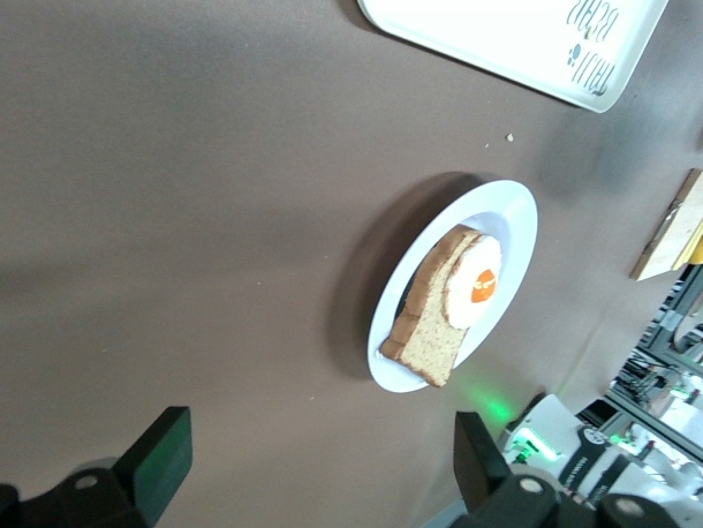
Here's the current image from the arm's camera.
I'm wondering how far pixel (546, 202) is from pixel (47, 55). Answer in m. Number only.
0.480
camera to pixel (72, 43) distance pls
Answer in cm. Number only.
17.5
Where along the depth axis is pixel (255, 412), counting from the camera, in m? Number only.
0.357
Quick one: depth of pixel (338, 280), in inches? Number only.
13.6
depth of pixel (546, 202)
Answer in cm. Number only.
51.0
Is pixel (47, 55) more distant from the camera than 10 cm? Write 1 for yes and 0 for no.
1
